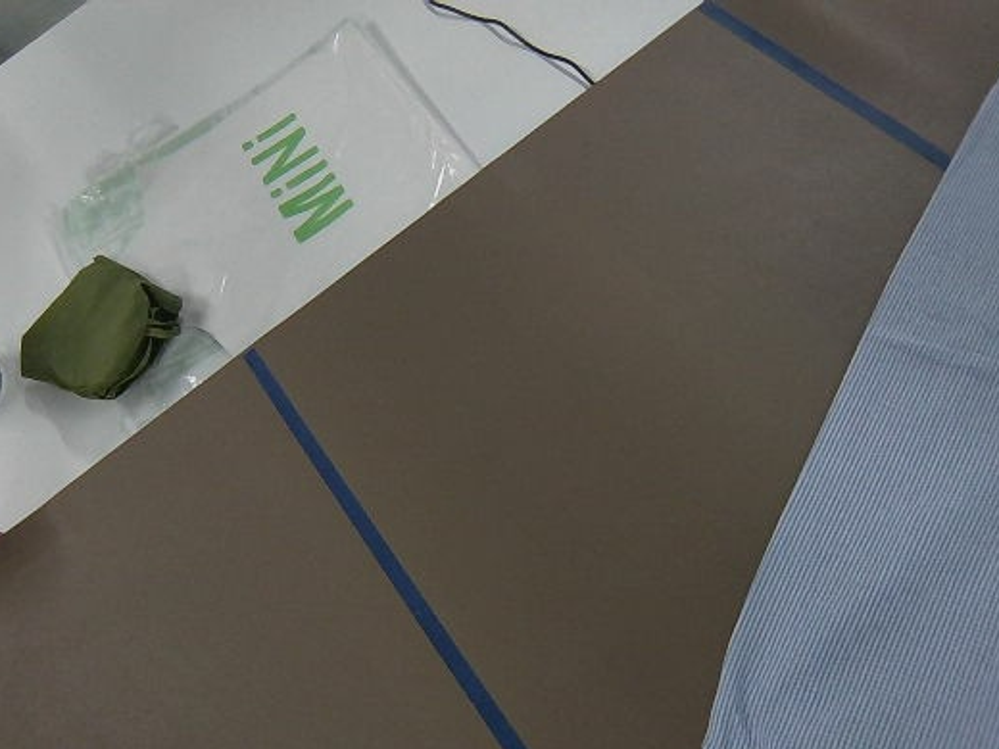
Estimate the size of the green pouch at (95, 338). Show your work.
Physical size ≈ 11.0 cm
Edge pixels: (58, 382), (146, 281)
Apparent size = √((146 - 58)² + (382 - 281)²) = 134 px
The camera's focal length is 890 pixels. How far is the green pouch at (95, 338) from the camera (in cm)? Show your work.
Depth = focal length · physical size / apparent size = 890 · 11.0 / 134 = 73.1 cm
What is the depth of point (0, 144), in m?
0.95
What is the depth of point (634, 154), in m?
0.59
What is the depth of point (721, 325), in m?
0.52
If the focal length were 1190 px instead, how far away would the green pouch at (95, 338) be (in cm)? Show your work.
Depth = focal length · physical size / apparent size = 1190 · 11.0 / 134 = 97.7 cm
